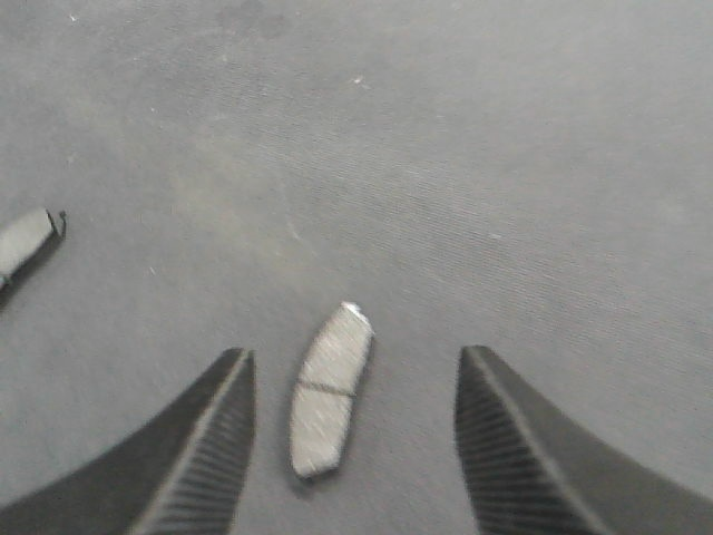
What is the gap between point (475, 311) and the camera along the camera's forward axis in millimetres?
359

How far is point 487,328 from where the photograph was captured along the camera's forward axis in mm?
353

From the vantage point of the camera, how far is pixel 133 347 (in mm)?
356

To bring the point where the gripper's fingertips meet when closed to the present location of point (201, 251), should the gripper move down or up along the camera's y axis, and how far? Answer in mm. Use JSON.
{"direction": "up", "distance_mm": 29}

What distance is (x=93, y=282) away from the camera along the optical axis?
0.379m

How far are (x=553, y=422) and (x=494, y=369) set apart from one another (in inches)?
0.76

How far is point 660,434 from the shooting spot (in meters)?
0.319

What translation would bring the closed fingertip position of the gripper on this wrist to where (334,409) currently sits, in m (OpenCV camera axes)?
(-0.013, 0.063, 0.199)

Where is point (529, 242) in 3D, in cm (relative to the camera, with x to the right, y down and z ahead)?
(12.0, -0.5, 38.2)

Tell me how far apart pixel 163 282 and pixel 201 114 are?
0.153 metres

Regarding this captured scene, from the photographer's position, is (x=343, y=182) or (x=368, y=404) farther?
(x=343, y=182)

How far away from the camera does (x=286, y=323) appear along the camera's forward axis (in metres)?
0.360

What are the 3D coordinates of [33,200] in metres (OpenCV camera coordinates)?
(-0.242, -0.037, 0.415)

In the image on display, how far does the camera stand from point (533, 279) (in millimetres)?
369

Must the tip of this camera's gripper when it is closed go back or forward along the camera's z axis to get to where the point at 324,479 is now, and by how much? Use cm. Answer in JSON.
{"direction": "forward", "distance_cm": 19.3}

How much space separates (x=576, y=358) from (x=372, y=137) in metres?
0.219

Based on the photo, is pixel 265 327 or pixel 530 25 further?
pixel 530 25

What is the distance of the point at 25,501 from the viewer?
0.202 ft

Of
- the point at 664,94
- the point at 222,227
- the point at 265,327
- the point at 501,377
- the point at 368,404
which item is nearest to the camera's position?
the point at 501,377

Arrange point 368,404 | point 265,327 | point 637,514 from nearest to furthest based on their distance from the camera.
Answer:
point 637,514 < point 368,404 < point 265,327

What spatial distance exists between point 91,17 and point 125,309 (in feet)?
1.015

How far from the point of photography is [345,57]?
1.569 feet

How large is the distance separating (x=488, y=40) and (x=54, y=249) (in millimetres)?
388

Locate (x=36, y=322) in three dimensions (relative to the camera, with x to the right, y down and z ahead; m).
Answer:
(-0.212, 0.049, 0.367)

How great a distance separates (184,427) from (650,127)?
1.464 ft

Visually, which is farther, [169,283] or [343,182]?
[343,182]

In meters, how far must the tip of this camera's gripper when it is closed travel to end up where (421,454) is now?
0.219
